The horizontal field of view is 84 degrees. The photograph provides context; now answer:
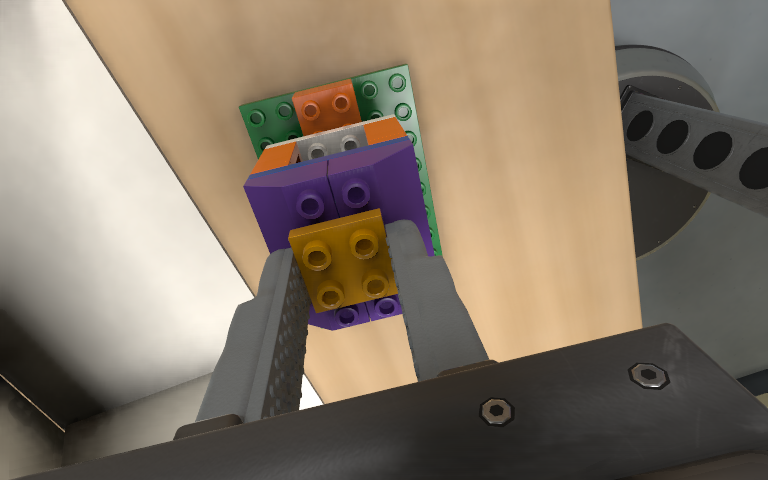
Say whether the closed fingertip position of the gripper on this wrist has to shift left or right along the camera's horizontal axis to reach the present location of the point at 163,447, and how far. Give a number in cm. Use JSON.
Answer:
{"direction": "left", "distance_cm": 2.0}

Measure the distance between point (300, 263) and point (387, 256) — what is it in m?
0.030

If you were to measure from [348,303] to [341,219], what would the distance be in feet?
0.103

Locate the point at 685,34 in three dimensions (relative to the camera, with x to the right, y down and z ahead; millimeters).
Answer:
(776, -529, 1094)

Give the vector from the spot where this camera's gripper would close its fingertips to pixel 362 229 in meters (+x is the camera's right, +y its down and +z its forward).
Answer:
(0.006, -0.010, -0.012)

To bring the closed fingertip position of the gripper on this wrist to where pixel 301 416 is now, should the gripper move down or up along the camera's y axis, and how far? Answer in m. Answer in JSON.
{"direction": "down", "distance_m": 0.020}

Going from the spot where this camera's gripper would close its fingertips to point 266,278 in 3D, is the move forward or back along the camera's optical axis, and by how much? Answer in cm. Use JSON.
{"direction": "back", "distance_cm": 2.1}

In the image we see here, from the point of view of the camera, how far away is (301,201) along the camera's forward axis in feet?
0.465

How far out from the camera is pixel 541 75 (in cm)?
24.7

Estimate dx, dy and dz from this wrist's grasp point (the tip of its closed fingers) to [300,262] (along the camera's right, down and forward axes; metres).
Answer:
(-0.015, 0.001, -0.008)

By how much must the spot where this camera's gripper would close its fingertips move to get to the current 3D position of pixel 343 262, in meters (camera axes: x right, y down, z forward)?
(-0.001, 0.001, -0.007)

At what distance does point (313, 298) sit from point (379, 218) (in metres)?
0.038

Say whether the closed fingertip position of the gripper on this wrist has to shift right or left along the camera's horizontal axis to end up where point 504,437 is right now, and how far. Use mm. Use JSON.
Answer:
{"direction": "right", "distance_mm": 28}

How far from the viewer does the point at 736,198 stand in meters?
0.616

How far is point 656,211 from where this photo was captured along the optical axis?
1029 mm

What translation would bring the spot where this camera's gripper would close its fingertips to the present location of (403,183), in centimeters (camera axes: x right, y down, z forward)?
(2.0, -2.7, 0.2)

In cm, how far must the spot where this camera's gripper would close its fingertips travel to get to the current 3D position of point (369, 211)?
2.0

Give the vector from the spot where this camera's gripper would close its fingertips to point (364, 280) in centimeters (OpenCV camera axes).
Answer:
(0.7, 0.7, -0.7)

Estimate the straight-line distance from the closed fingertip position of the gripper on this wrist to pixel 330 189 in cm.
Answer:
2.5

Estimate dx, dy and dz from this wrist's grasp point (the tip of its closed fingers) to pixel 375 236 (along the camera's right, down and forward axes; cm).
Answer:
(1.0, -0.8, -1.3)
